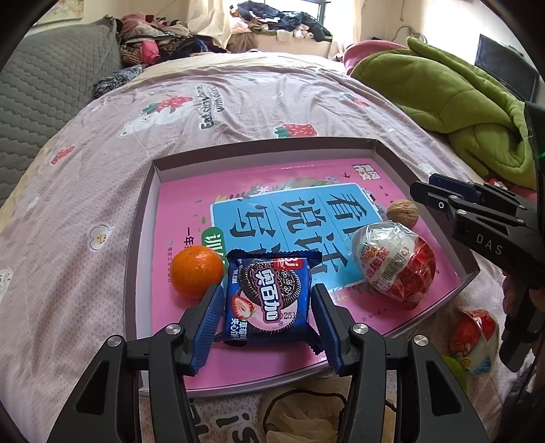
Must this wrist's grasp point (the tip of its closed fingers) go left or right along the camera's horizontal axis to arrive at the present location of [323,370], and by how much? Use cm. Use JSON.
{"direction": "right", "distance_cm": 2.9}

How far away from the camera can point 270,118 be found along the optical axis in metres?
0.325

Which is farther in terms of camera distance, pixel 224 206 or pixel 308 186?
pixel 308 186

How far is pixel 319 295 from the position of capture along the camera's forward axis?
0.105m

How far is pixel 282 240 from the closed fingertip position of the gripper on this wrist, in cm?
5.7

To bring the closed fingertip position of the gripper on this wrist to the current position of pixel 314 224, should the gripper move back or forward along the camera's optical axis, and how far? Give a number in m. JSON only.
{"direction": "forward", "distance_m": 0.059}

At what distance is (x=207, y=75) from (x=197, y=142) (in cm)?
44.7

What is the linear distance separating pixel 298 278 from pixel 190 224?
0.113 meters

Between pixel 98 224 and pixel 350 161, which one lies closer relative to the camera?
pixel 98 224

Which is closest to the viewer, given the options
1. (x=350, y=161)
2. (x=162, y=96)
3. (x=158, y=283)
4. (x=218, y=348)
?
(x=218, y=348)

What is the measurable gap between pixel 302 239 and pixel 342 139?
0.160 meters

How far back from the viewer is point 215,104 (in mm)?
350

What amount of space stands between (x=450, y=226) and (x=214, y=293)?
237 mm

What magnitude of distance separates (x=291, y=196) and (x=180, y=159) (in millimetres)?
131

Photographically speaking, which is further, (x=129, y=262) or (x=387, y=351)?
(x=129, y=262)

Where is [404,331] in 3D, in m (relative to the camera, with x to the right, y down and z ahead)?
(0.088, 0.063, 0.105)

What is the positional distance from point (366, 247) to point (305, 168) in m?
0.138

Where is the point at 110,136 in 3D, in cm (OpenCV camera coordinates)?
(-30.4, -18.6, 28.3)

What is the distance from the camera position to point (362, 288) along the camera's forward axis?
153 millimetres

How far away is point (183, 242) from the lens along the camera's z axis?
0.174 metres

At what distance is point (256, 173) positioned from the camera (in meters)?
0.230

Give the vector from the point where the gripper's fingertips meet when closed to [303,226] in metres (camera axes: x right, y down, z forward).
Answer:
(0.031, -0.041, 0.057)

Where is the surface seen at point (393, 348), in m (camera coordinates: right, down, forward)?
(0.051, 0.047, 0.066)

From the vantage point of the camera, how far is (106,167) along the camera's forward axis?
0.756 ft

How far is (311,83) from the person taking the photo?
467 mm

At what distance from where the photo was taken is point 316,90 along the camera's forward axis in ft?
1.415

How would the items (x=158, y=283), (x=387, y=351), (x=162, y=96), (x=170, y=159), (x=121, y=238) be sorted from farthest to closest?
(x=162, y=96), (x=170, y=159), (x=121, y=238), (x=158, y=283), (x=387, y=351)
